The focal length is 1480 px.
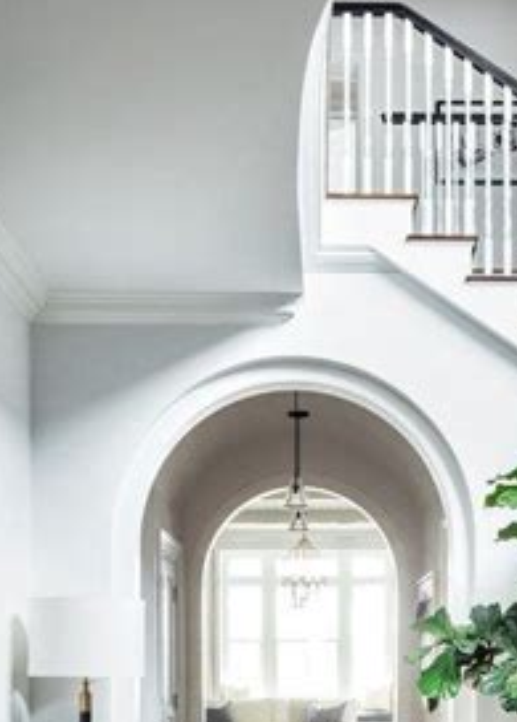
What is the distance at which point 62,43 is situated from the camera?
3814 millimetres

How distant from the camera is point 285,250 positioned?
220 inches

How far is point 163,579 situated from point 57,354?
2789mm

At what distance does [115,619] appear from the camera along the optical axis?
528 centimetres

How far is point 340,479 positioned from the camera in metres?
10.4

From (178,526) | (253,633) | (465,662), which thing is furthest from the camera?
(253,633)

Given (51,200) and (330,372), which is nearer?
(51,200)

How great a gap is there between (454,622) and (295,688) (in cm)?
981

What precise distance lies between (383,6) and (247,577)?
10.0m

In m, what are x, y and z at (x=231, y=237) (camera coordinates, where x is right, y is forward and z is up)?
(-0.10, 5.46, 0.44)

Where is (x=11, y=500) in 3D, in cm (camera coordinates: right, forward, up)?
(-98, 587, -55)

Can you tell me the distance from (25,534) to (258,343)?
127 cm

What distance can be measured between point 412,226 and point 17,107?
102 inches

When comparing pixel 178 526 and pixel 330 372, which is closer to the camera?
pixel 330 372

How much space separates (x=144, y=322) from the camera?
250 inches

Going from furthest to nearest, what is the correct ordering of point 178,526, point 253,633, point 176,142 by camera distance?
point 253,633, point 178,526, point 176,142

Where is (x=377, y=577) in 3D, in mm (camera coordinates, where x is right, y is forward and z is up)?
(1304, 16049, -2359)

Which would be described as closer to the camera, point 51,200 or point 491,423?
point 51,200

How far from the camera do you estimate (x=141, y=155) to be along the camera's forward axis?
4.60 meters

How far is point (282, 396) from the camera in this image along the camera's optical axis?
9.08 meters

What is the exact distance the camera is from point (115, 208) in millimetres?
5157

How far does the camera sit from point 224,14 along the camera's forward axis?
366 cm

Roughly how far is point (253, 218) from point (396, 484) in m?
5.24
